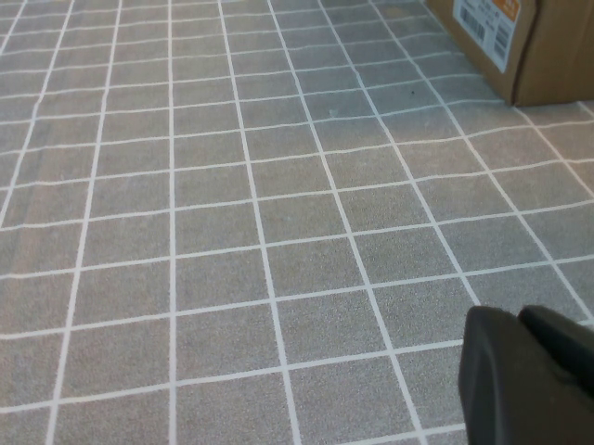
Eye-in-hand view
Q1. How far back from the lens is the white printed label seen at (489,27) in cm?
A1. ~42.1 cm

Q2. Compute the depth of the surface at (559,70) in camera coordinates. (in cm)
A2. ~37.6 cm

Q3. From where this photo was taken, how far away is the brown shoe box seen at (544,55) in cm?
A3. ~36.5 cm

